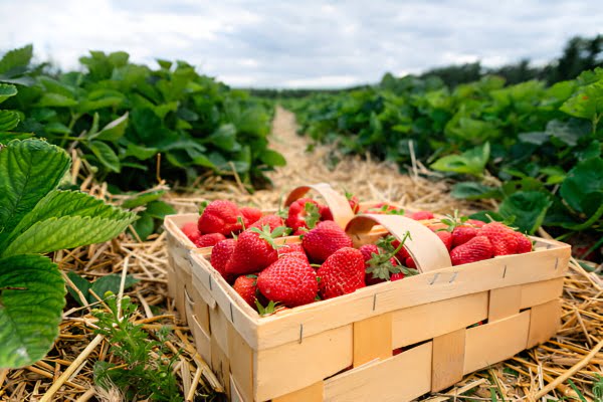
Q1. Guess how far the basket handle at (415,246) is from the lens. (in centimeters)
A1. 44.5 centimeters, roughly.

Q2. Distance from the strawberry calyx at (386,257) to the wooden strip at (412,294)? (in centimeters)
A2. The distance is about 3.7 centimeters.

Q3. Tell me how far into the scene the strawberry calyx at (386,257) sits, measured from the camera. (in centimeters)
A3. Around 44.8 centimeters.

Q4. Is it the case that the wooden strip at (412,294) lies farther from the camera than the green leaf at (464,161)? Yes or no?
A4. no

Q5. Find the depth of the strawberry at (254,250). (in centimeters)
A5. I'd say 43.6 centimeters.

Q6. What's the camera's distance to the point at (354,343)? (in centimeters)
A6. 40.5 centimeters or so.

Q7. Distance from camera to the point at (112,263) minus distance to the point at (76,342): what is it? (in centimeters)
A7. Depth difference is 16.8 centimeters.

Q8. Estimate the real-world distance between the wooden basket at (379,324) and the strawberry at (254,250). (in centimeters)
A8. About 11.0 centimeters, straight-line.

